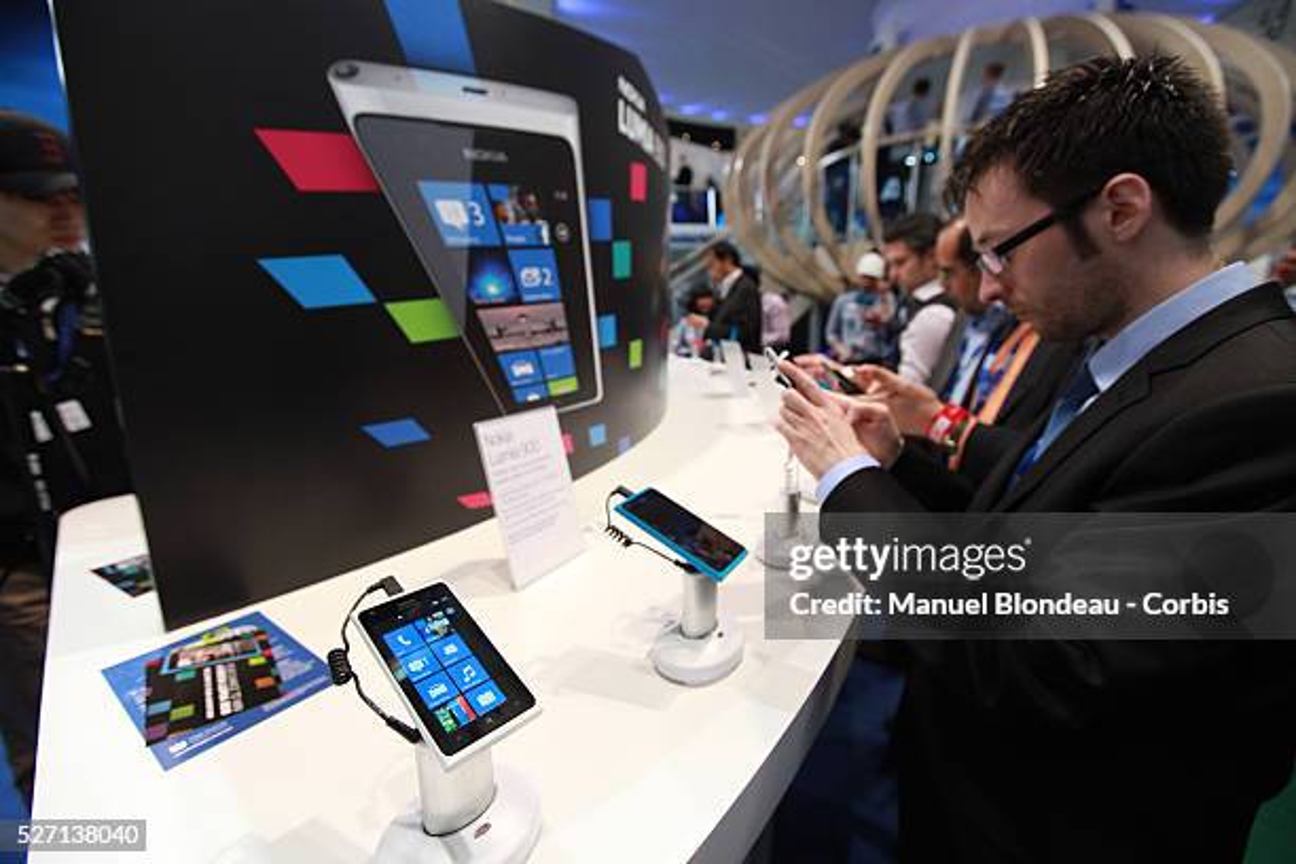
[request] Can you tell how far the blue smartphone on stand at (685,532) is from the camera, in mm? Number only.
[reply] 603
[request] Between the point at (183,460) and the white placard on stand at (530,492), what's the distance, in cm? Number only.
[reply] 32.9
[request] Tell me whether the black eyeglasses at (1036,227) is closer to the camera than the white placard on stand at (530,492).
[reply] Yes
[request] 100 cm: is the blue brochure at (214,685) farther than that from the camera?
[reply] No
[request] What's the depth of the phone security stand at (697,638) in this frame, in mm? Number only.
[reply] 627
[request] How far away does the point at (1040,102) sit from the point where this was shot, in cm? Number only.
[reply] 60.2
